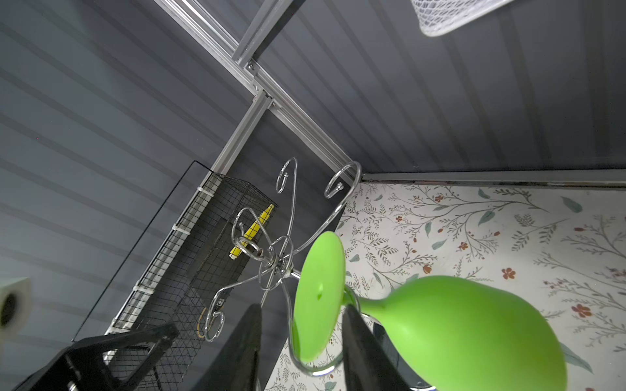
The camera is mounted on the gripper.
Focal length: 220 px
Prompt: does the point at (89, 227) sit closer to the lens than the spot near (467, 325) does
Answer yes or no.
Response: No.

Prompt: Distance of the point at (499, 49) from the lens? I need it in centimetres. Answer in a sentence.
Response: From where the picture was taken, the point at (499, 49) is about 27.2 centimeters away.

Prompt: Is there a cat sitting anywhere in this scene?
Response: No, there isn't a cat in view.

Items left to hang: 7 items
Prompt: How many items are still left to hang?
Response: There are 7 items left to hang.

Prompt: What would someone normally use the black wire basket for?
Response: It is normally used for holding or storing small items.

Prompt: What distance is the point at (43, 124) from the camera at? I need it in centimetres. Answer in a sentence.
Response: In this image, the depth of the point at (43, 124) is roughly 37.0 centimeters.

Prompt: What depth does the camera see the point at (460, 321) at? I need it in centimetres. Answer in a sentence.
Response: The camera is separated from the point at (460, 321) by 13.2 centimeters.

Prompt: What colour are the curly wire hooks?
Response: Silver

